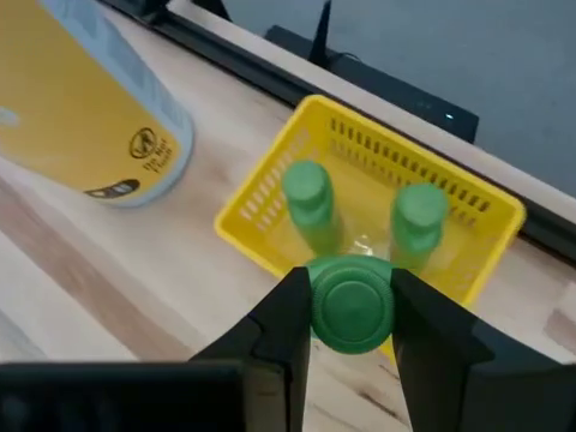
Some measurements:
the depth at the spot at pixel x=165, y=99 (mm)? Close to 295mm.
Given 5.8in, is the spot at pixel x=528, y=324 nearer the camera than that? No.
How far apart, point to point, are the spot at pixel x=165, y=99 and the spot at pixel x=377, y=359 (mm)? Estimated: 240mm.
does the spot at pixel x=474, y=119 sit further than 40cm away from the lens Yes.
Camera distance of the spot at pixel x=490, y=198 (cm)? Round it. 22cm, roughly.
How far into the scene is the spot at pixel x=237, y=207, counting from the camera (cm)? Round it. Estimated at 25cm.
